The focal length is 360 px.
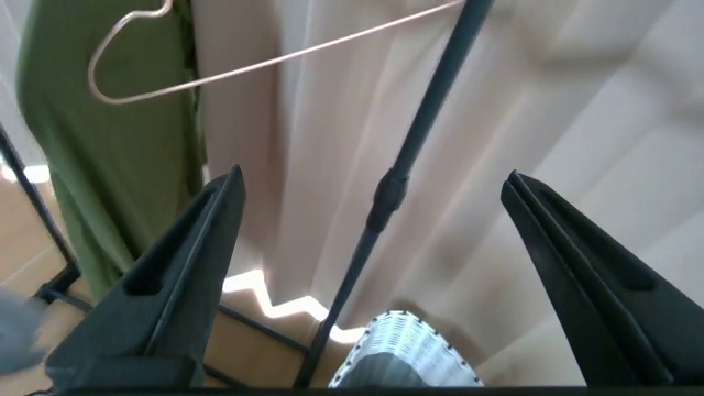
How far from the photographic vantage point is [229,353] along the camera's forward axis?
100.3cm

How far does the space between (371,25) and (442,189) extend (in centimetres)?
31.7

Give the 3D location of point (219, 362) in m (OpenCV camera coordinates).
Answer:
(-0.362, 0.447, 0.987)

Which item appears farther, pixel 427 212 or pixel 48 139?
pixel 427 212

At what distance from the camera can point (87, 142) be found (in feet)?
1.16

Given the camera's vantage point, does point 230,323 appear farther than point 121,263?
Yes

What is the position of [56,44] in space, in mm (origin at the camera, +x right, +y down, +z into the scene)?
(-253, -134, 305)

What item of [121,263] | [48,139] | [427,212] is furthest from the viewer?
[427,212]

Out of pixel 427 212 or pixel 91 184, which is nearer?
pixel 91 184

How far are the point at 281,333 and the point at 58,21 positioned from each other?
3.103 feet

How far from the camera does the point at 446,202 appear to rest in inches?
27.45

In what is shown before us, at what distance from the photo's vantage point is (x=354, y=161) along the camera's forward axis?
694mm

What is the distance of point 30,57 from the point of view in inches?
11.21

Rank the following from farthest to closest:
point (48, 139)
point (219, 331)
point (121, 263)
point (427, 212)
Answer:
1. point (219, 331)
2. point (427, 212)
3. point (121, 263)
4. point (48, 139)

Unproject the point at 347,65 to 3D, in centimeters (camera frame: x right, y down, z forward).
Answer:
(-0.6, -21.0, 55.9)

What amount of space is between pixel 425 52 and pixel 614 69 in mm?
246

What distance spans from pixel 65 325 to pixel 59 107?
97.2cm

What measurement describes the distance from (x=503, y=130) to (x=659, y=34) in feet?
0.68

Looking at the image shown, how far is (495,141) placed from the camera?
0.58 m

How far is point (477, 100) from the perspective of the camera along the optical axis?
0.53 m

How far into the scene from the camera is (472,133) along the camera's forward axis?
57.5 centimetres

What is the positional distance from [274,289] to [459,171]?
2.406 ft

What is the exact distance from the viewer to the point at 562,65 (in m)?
0.47
